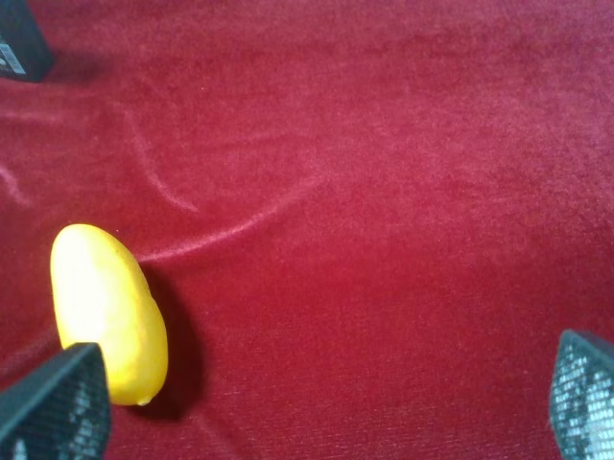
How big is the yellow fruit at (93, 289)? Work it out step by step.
Real span ≈ 12.3 cm
Endpoints: (66, 227), (144, 404)
Apparent span = √((144 - 66)² + (404 - 227)²) = 193 px
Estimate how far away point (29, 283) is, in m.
0.41
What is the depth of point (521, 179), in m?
0.44
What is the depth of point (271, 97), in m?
0.50
